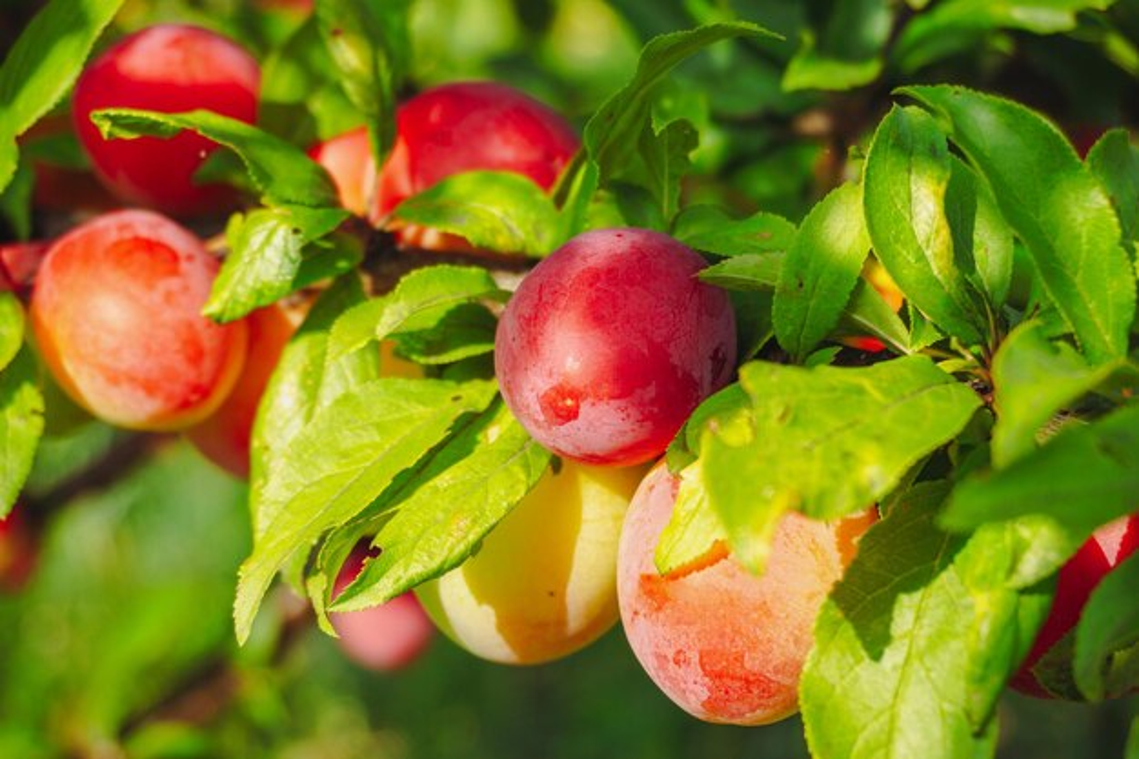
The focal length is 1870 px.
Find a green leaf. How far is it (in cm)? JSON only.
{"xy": [1048, 210], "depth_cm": 29.3}
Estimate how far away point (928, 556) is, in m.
0.293
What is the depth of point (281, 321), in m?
0.399
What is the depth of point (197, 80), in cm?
40.0
